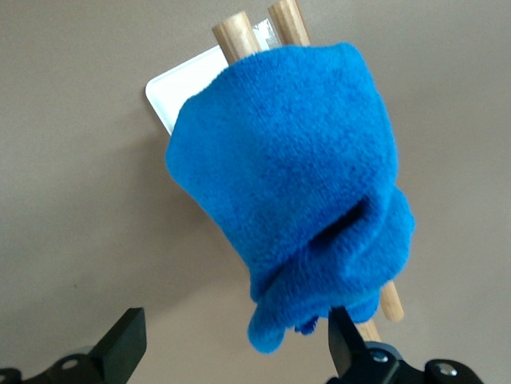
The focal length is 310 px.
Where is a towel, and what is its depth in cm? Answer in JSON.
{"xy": [283, 151], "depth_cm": 11.0}
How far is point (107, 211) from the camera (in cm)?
23.9
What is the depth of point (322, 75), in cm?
12.2
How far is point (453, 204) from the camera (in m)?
0.384
